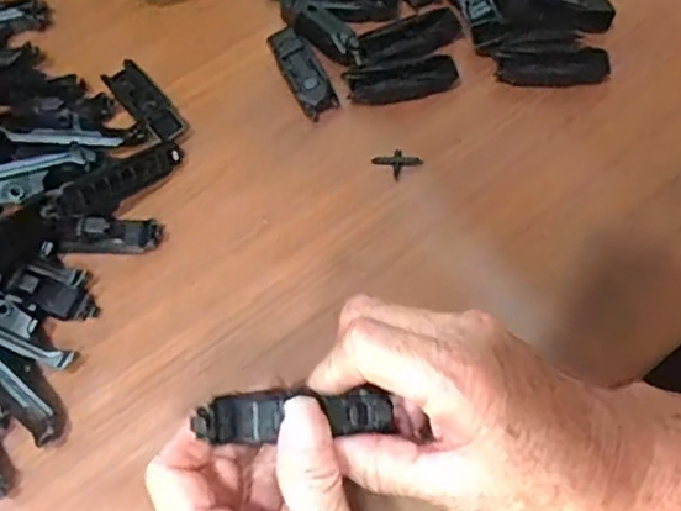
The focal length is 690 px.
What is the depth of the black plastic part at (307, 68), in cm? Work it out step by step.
Edge pixels: (279, 30), (325, 110)
Physical size ≈ 5.6 cm
Apparent size = √((325 − 279)² + (110 − 30)²) = 92 px
Distance = focal length × physical size / apparent size = 690 × 5.6 / 92 = 42.0 cm
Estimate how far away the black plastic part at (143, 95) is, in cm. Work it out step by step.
Edge pixels: (118, 71), (176, 138)
Physical size ≈ 5.3 cm
Apparent size = √((176 − 118)² + (138 − 71)²) = 89 px
Distance = focal length × physical size / apparent size = 690 × 5.3 / 89 = 41.1 cm
